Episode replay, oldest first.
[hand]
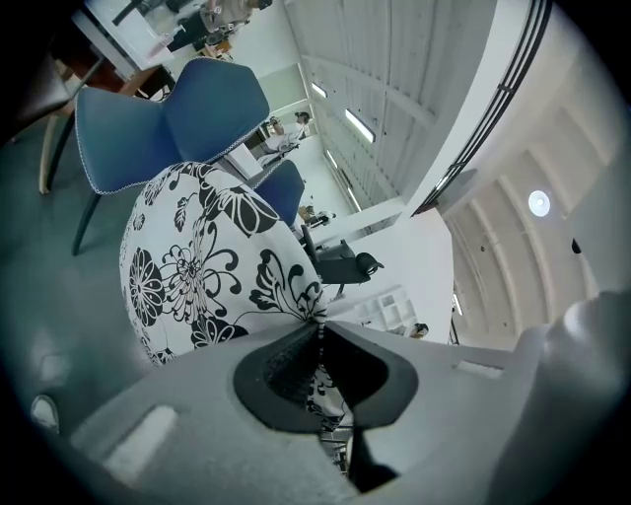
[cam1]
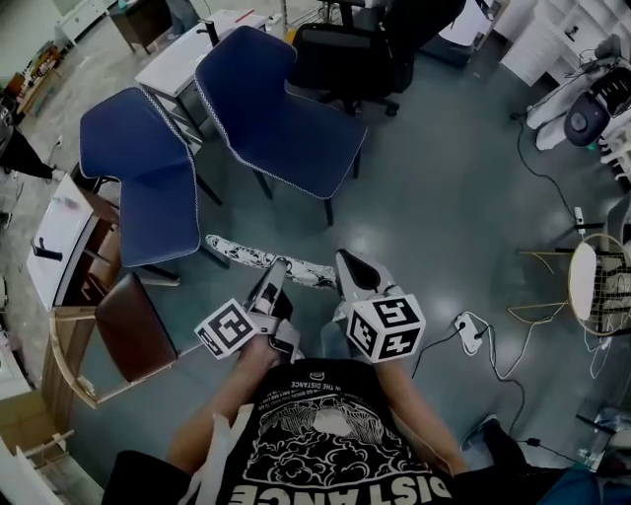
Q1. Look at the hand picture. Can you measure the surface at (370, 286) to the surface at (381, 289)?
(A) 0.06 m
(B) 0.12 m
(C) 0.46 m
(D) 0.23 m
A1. D

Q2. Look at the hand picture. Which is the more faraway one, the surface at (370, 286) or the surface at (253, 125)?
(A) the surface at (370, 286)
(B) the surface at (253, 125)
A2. A

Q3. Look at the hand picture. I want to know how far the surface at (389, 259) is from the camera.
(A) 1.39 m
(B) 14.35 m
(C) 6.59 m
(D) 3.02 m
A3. D

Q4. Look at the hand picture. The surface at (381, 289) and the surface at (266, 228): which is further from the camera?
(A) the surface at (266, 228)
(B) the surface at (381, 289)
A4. B

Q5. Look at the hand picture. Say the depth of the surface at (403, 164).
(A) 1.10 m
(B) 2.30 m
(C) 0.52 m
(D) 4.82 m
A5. B

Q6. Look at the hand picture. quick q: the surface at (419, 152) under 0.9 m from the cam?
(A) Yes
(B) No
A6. B

